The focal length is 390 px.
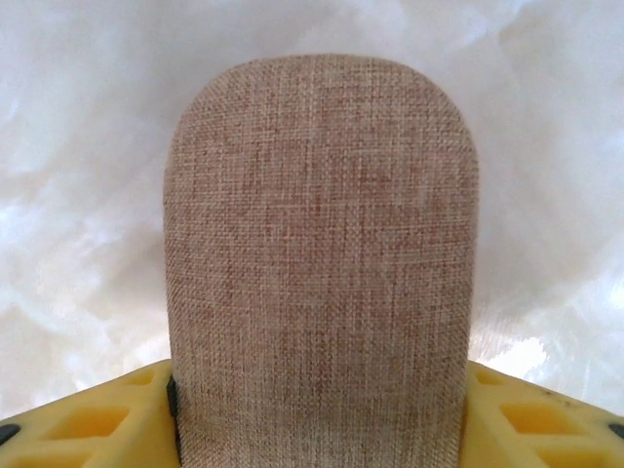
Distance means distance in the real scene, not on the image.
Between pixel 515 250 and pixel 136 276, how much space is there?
103 mm

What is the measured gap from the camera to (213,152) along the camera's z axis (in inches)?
2.68

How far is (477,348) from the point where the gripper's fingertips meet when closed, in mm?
46

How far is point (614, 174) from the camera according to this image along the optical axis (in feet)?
0.296

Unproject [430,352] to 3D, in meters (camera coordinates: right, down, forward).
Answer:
(0.021, 0.020, 0.068)

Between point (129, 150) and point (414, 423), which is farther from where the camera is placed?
point (129, 150)

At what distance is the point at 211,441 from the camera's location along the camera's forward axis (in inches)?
2.92

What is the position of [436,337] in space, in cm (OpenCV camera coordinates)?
(2.2, 1.8, 6.7)

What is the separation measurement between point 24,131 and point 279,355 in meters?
0.093

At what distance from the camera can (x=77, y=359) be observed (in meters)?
0.118

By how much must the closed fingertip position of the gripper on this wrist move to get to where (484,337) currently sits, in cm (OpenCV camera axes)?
(4.6, -0.8, 1.0)

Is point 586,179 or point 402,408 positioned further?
point 586,179

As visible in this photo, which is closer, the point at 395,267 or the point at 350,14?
the point at 395,267

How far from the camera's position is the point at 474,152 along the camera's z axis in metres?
0.066

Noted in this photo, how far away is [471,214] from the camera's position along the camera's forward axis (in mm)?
66

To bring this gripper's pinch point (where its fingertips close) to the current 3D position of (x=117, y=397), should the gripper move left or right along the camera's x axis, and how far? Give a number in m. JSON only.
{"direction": "left", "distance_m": 0.038}

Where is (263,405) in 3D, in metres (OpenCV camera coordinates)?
(-0.009, 0.031, 0.071)

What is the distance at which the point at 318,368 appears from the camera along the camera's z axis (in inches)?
2.70

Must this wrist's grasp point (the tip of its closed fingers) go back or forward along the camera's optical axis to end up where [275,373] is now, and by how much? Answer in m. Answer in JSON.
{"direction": "back", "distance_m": 0.024}

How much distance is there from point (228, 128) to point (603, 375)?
4.50 inches

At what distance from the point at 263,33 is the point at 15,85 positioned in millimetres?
67

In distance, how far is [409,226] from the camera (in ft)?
0.214

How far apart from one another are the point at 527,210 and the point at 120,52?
0.356 ft

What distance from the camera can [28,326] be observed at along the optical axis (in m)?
0.116

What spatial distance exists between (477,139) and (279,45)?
0.052 m
